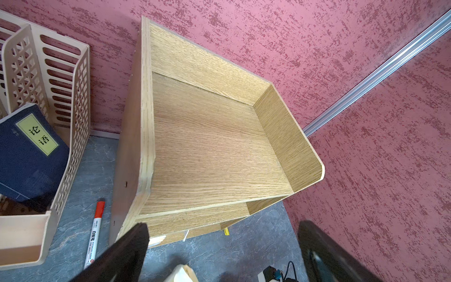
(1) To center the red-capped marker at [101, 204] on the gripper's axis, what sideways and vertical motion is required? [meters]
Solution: 0.312 meters left, then 0.230 meters down
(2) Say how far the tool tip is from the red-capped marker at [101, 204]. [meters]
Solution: 0.450 meters
